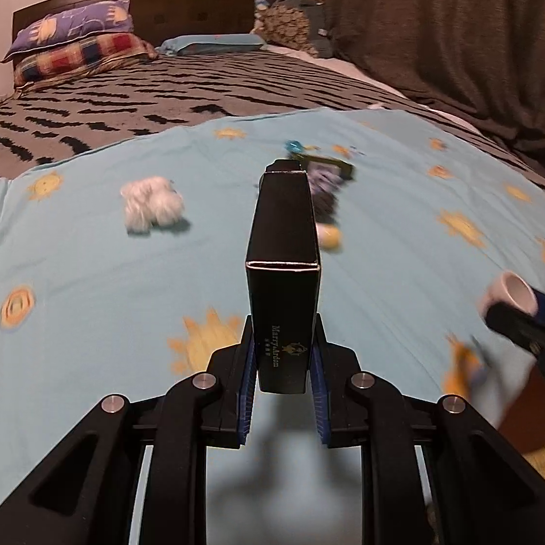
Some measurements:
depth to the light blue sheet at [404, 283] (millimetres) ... 243
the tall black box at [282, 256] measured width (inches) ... 0.8
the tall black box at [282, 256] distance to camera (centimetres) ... 8.4
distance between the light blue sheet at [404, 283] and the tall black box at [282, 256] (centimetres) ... 19.2
